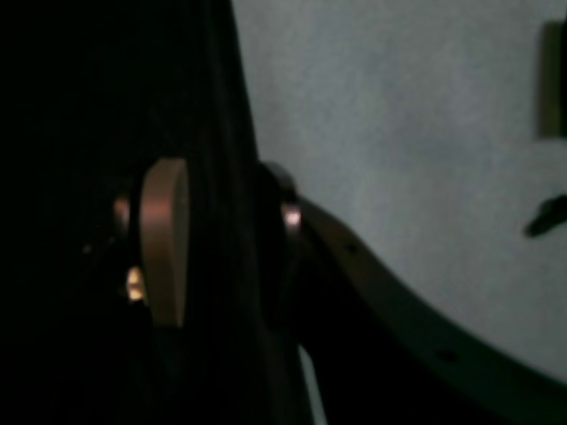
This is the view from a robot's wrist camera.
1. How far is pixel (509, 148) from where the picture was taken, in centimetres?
15.8
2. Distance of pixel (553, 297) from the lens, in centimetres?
15.7
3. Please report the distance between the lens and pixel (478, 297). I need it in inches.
6.2
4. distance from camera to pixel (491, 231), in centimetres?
15.8
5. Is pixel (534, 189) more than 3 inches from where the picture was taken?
yes
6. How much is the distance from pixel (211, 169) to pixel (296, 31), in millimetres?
67
